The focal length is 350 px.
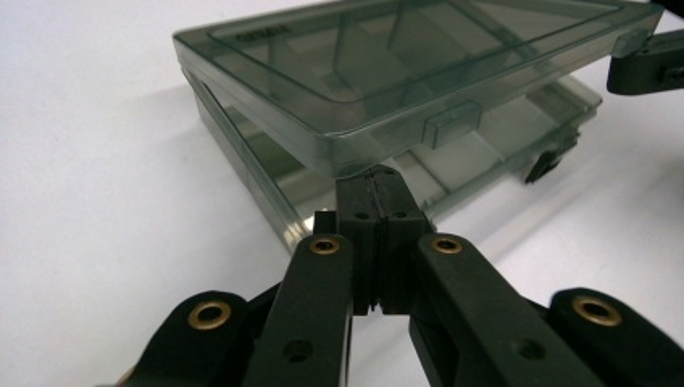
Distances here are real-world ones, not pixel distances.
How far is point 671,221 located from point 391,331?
0.20 meters

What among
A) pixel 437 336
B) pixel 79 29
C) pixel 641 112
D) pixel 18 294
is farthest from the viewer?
pixel 641 112

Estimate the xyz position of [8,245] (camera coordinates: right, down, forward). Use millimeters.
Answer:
(-138, 22, 144)

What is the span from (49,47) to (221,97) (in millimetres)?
162

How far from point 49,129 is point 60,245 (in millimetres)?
70

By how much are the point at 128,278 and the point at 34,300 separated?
3.2cm

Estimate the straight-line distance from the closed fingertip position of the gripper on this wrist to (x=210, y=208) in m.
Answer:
0.09

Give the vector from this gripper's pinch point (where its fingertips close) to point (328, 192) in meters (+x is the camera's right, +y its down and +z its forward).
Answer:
(-0.017, -0.003, 0.071)

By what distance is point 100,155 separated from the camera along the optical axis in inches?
6.87

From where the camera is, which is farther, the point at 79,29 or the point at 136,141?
the point at 79,29

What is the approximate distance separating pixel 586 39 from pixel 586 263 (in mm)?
117

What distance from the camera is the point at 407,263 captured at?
0.08 m

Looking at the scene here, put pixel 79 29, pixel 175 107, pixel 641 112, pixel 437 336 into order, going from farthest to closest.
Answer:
pixel 641 112 > pixel 79 29 > pixel 175 107 > pixel 437 336

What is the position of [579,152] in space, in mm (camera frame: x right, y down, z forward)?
(163, -28, 239)

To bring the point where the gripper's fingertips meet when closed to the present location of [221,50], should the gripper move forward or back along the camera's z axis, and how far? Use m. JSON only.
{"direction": "forward", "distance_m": 0.032}

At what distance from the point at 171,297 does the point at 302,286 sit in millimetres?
106

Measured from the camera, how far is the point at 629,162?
0.793 feet

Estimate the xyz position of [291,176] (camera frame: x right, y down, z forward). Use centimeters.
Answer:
(-2.7, -0.9, 18.4)

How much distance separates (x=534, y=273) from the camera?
178 millimetres

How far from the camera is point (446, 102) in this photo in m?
0.09

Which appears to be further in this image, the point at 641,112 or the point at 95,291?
the point at 641,112

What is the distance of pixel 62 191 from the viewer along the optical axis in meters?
0.16

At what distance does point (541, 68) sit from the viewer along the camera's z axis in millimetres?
120

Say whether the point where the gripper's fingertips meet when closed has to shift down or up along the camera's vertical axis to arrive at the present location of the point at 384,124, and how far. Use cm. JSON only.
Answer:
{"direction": "up", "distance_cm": 1.8}

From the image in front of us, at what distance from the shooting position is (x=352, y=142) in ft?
0.27

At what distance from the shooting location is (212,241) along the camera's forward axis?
159mm
